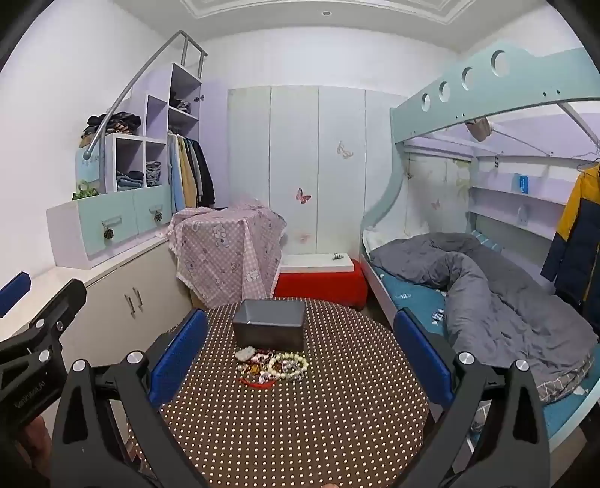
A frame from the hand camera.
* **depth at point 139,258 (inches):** 35.0
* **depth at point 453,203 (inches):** 70.3
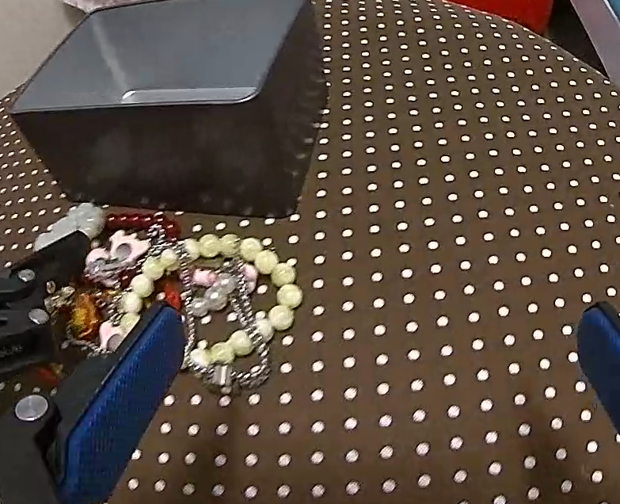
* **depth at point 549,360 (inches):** 6.3
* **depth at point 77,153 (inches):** 8.4
